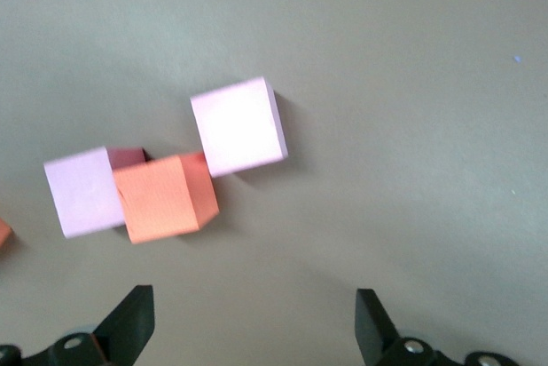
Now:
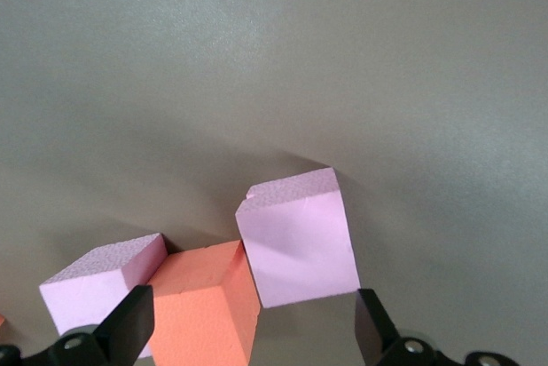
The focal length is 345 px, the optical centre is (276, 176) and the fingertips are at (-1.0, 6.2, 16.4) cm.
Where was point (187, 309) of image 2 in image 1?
[153, 179]
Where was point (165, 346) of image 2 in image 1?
[134, 213]
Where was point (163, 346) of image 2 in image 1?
[133, 213]
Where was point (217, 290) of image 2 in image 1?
[176, 161]
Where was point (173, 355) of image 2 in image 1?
[141, 221]
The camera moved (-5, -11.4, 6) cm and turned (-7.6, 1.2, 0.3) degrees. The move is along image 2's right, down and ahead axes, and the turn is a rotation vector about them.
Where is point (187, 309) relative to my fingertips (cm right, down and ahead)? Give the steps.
Same point in image 1: (153, 179)
Lens distortion: small
Corrected for the turn = (153, 179) rotated by (7.6, -1.2, -0.3) degrees = (144, 134)
Parallax in y = 134 - 309 = -175 px
Pixels from centre = 134 - 176 = -42 px
Depth = (focal length * move down - pixels from centre * move ahead) / parallax = (345 * (-11.4) - (-42) * 6) / (-175) = (-3933 - (-252)) / (-175) = -3681 / (-175) = 21.0 cm
Right of the camera = (x - centre x) * depth / focal length = (187 - 276) * 21.0 / 345 = -5.4 cm
Down from the camera = (y - centre y) * depth / focal length = (309 - 176) * 21.0 / 345 = 8.1 cm
From the fingertips = (right, down, depth) - fingertips = (-5.4, 8.1, 21.0) - (-1.0, 6.2, 16.4) = (-4.4, 1.9, 4.6) cm
Is that point where the fingertips would close? no
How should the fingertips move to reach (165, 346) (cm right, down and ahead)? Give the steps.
Same point in image 1: (134, 213)
Lens distortion: small
Corrected for the turn = (134, 213) rotated by (7.6, -1.2, -0.3) degrees = (126, 168)
Parallax in y = 168 - 346 = -178 px
Pixels from centre = 168 - 176 = -8 px
Depth = (focal length * move down - pixels from centre * move ahead) / parallax = (345 * (-11.4) - (-8) * 6) / (-178) = (-3933 - (-48)) / (-178) = -3885 / (-178) = 21.8 cm
Right of the camera: about -7.1 cm
Down from the camera: about 10.9 cm
From the fingertips = (right, down, depth) - fingertips = (-7.1, 10.9, 21.8) - (-1.0, 6.2, 16.4) = (-6.1, 4.7, 5.4) cm
Is that point where the fingertips would close? no
